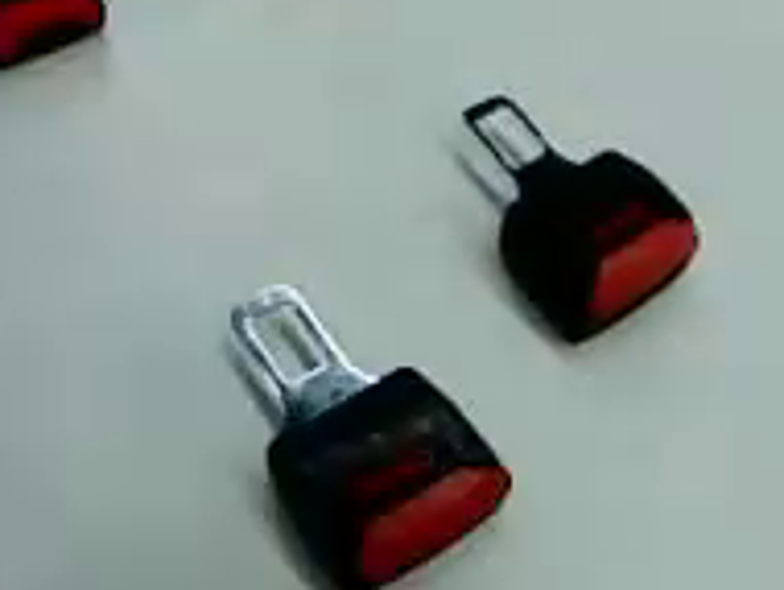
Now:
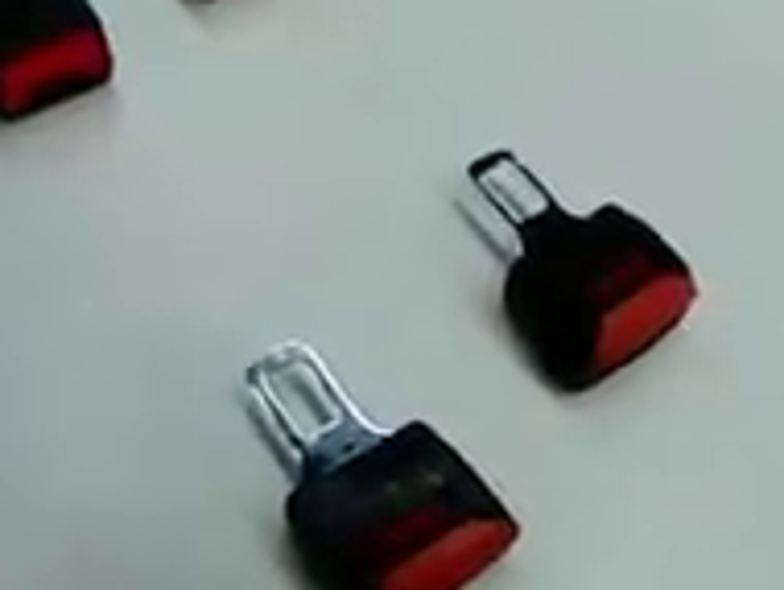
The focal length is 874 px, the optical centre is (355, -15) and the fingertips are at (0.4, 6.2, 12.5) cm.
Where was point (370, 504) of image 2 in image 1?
[356, 453]
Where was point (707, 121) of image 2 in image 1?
[709, 72]
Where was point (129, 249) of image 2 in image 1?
[118, 196]
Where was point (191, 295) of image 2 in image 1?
[177, 242]
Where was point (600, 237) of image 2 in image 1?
[598, 184]
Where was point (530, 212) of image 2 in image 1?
[526, 158]
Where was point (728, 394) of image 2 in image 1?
[726, 347]
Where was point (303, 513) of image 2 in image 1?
[285, 462]
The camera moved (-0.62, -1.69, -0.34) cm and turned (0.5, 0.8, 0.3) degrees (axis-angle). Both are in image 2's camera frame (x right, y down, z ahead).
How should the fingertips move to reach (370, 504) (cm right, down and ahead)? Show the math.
Match in image 1: (356, 453)
Lens distortion: too large to triangulate
Estimated depth ≈ 19.6 cm
Right of the camera ≈ 0.4 cm
Down from the camera ≈ 13.4 cm
From the fingertips = (right, down, depth) - fingertips = (0.4, 13.4, 19.6) - (0.4, 6.2, 12.5) = (0.0, 7.2, 7.1) cm
Between the fingers? no
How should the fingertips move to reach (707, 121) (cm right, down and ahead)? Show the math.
Match in image 1: (709, 72)
Lens distortion: too large to triangulate
Estimated depth ≈ 34.0 cm
Right of the camera ≈ 14.7 cm
Down from the camera ≈ 5.7 cm
From the fingertips = (right, down, depth) - fingertips = (14.7, 5.7, 34.0) - (0.4, 6.2, 12.5) = (14.3, -0.5, 21.5) cm
Between the fingers? no
